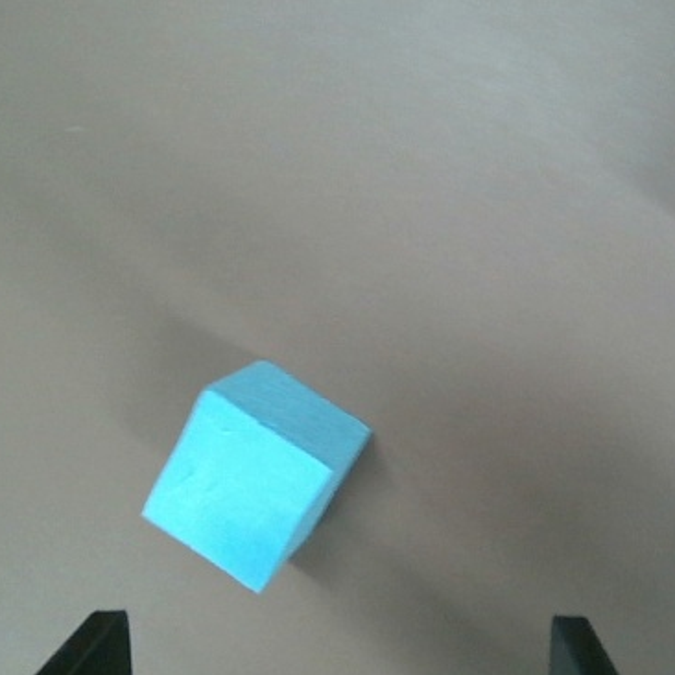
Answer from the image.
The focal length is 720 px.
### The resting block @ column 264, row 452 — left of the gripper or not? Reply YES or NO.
YES.

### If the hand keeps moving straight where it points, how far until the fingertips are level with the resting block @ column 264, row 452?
Roughly 11.0 cm.

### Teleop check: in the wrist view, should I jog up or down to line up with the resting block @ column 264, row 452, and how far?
1.6 cm up.

